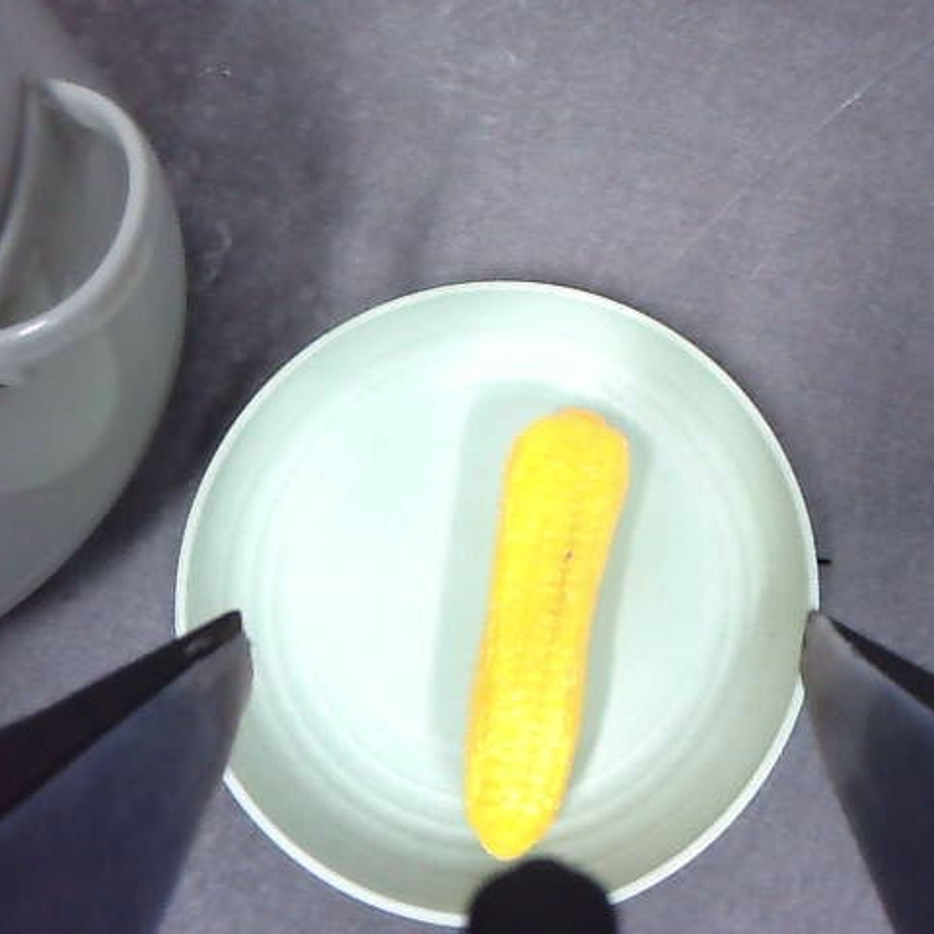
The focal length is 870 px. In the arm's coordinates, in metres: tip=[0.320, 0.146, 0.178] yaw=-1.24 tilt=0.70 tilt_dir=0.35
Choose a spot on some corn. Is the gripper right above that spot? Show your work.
Corn: at (549, 623)
Spot straight below the gripper: (527, 694)
Error right in the picture ≈ 0.007 m
Error up in the picture ≈ 0.020 m
Picture right, in the arm's axes = (cos(yaw), sin(yaw)) = (cos(-1.24), sin(-1.24)) = (0.325, -0.946)
Picture up, in the arm's axes = (-sin(yaw), cos(yaw)) = (0.946, 0.325)
Move = error right × picture right + error up × picture up = 0.007 × (0.325, -0.946) + 0.020 × (0.946, 0.325) = (0.021, 0.000) m
New position = tip + move = (0.320, 0.146) + (0.021, 0.000) = (0.341, 0.146) m
Distance to move = √(0.021² + 0.000²) = 0.021 m
Lined up (within 0.02 m)? 0.021 ≥ 0.02, so no
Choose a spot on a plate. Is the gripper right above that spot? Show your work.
Plate: at (339, 489)
Spot straight below the gripper: (527, 694)
Error right in the picture ≈ -0.066 m
Error up in the picture ≈ 0.070 m
Picture right, in the arm's axes = (cos(yaw), sin(yaw)) = (cos(-1.24), sin(-1.24)) = (0.325, -0.946)
Picture up, in the arm's axes = (-sin(yaw), cos(yaw)) = (0.946, 0.325)
Move = error right × picture right + error up × picture up = -0.066 × (0.325, -0.946) + 0.070 × (0.946, 0.325) = (0.045, 0.085) m
New position = tip + move = (0.320, 0.146) + (0.045, 0.085) = (0.365, 0.231) m
Distance to move = √(0.045² + 0.085²) = 0.096 m
Lined up (within 0.02 m)? 0.096 ≥ 0.02, so no
